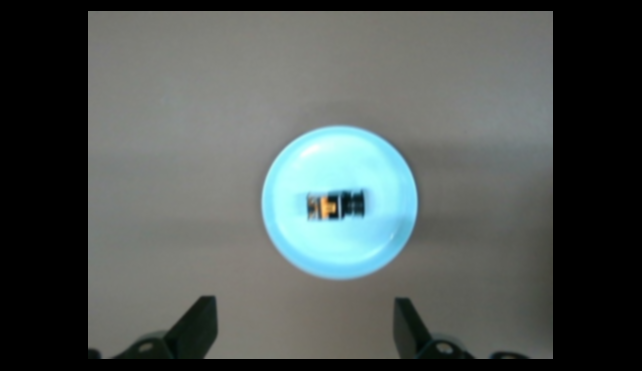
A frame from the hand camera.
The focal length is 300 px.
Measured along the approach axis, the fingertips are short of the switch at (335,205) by 0.180 m.
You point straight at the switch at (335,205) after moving 0.022 m right and 0.040 m up.
